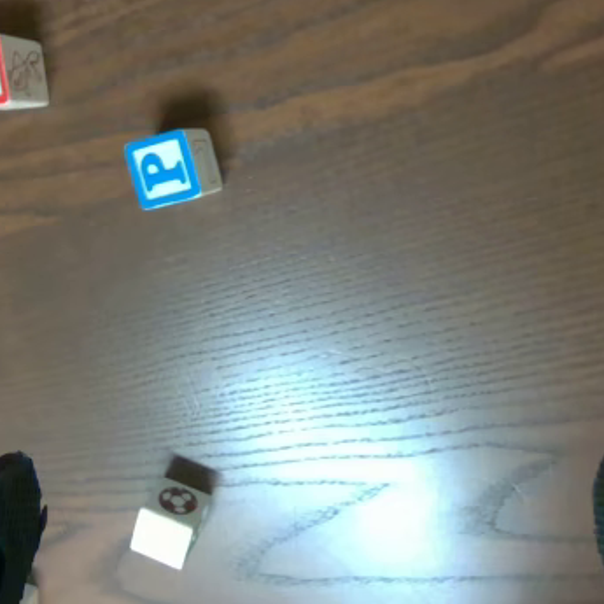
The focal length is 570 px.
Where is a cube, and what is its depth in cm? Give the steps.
Position in the image: (170, 158)
Edge pixels: (132, 177), (215, 156)
Size in the image = √((215 - 132)² + (177 - 156)²) = 86 px
True size ≈ 3.9 cm
Depth = focal length × true size / size in the image = 570 × 3.9 / 86 = 25.8 cm
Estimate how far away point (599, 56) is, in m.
0.231
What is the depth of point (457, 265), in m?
0.264
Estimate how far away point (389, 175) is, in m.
0.260
